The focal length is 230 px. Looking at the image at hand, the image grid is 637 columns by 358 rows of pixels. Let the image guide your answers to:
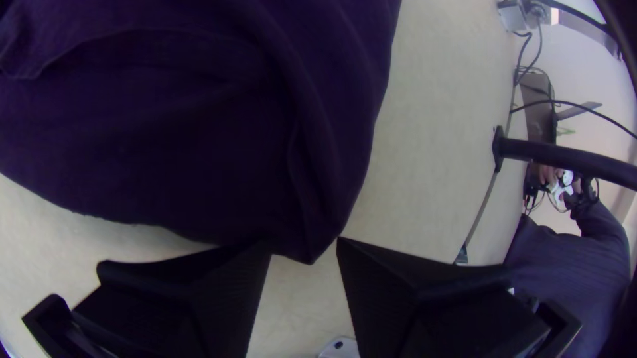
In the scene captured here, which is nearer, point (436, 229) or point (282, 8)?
point (282, 8)

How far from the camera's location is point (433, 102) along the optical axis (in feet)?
0.490

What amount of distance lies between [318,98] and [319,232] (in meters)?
0.066

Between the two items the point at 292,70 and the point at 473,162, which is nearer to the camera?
the point at 292,70

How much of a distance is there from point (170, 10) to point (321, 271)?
16.5 cm

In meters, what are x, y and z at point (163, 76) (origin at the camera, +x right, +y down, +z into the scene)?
(-0.061, -0.047, 0.078)

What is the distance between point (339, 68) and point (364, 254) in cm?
8.5

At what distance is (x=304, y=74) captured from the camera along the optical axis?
96 millimetres

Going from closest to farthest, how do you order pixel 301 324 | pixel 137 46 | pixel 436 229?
pixel 137 46 → pixel 301 324 → pixel 436 229

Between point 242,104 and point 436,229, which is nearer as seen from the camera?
point 242,104

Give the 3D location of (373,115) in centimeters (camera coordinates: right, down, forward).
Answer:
(3.8, -3.7, 11.6)

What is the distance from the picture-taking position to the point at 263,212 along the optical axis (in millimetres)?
107

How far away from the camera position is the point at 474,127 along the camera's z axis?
18.4cm

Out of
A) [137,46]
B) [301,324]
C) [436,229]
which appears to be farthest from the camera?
[436,229]

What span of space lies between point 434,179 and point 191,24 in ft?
0.629

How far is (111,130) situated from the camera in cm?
7.2

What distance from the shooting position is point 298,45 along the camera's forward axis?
0.093 m

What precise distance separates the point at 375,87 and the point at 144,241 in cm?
14.4

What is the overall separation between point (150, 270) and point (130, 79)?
0.083m

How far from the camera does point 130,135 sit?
76 mm

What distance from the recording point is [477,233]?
232mm

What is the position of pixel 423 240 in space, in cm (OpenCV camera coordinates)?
(10.4, 4.9, 17.3)

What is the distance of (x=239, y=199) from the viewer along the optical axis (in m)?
0.102
